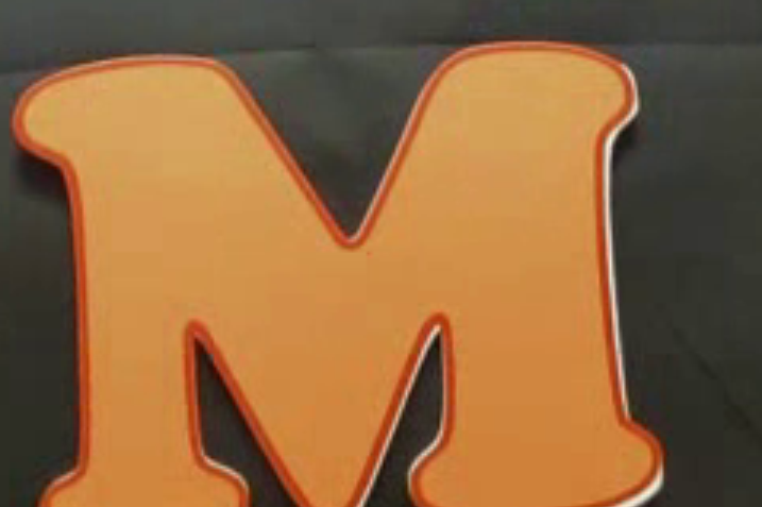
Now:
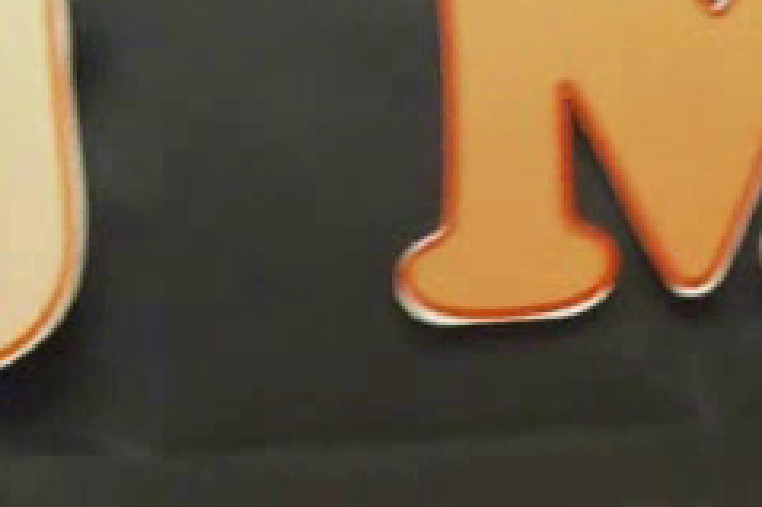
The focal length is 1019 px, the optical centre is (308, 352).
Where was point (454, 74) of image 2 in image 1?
[86, 318]
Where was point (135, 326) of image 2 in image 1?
out of view
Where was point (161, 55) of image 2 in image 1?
out of view
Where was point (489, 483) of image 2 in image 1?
out of view
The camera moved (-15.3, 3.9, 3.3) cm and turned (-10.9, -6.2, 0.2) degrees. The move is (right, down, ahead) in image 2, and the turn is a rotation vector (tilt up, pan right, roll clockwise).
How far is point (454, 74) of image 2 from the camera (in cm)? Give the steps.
In image 1: (86, 318)
Lens distortion: too large to triangulate
Depth ≈ 56.9 cm
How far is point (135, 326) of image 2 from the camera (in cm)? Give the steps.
In image 1: out of view, so can't triangulate
Depth ≈ 61.9 cm
